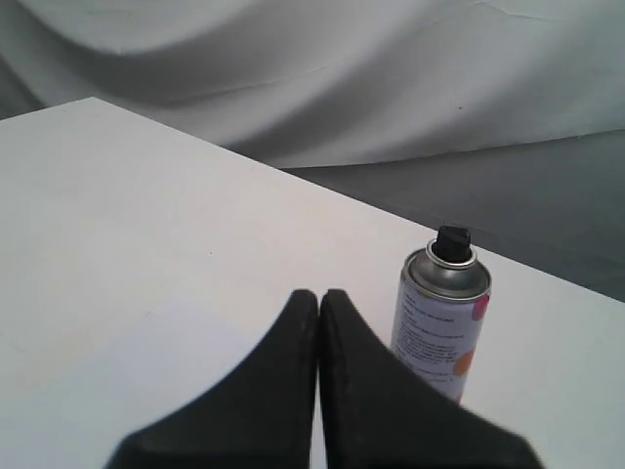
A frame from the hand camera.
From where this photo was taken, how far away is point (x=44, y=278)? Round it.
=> Around 49 centimeters.
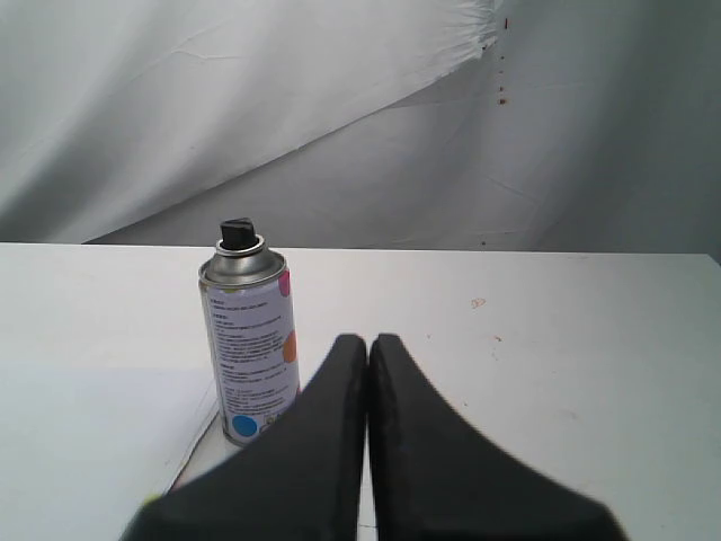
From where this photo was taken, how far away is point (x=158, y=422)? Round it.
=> Around 42 centimeters.
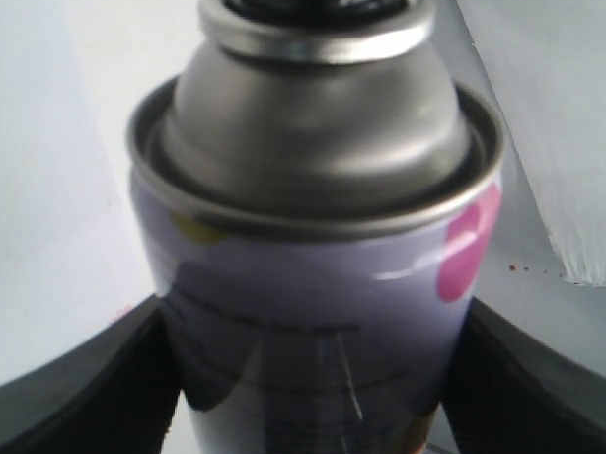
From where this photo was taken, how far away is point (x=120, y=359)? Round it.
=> Around 9 centimeters.
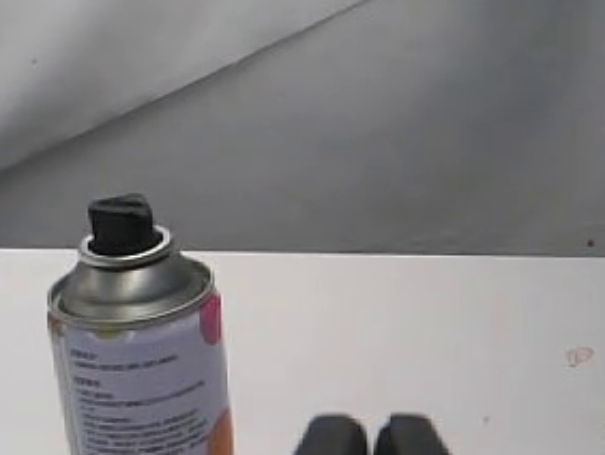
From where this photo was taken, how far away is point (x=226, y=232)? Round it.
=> Around 104 centimeters.
